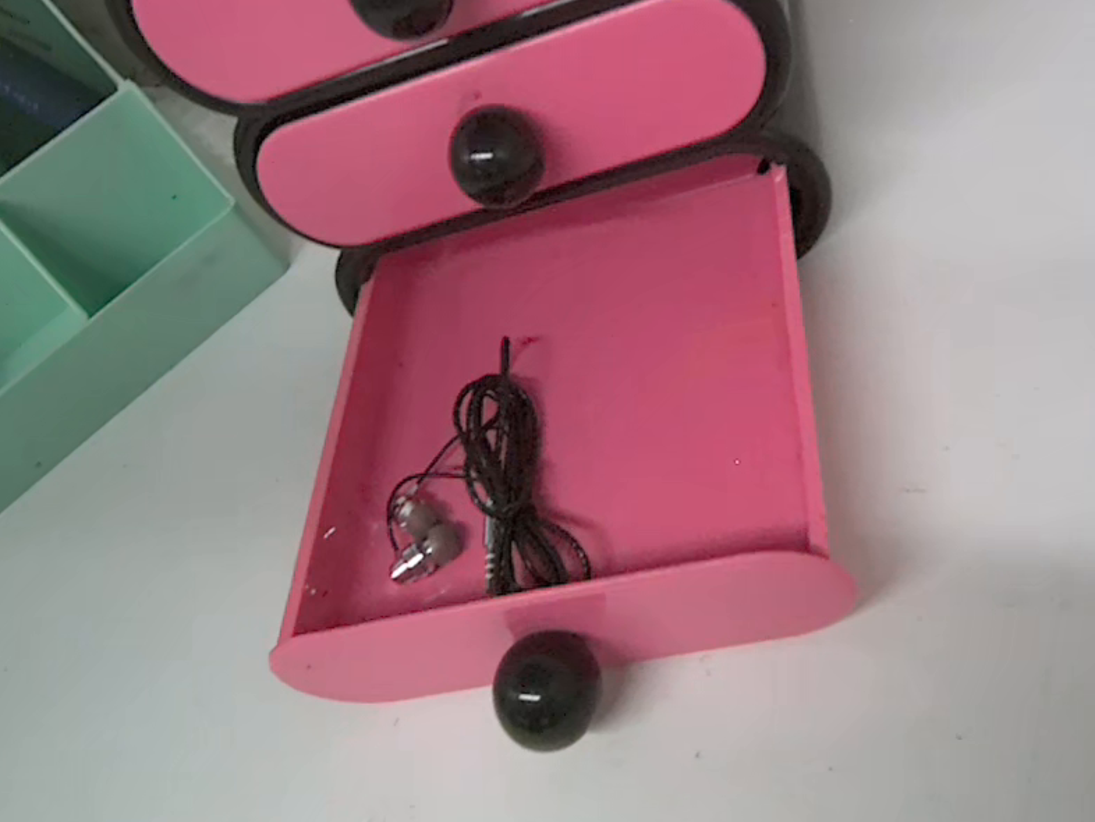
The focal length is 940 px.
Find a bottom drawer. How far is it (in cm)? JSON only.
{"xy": [641, 297], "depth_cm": 36.5}
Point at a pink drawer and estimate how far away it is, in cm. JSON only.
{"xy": [649, 77], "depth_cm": 30.0}
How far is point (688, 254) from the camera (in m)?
0.369
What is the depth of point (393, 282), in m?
0.378
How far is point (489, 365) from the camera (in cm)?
36.9
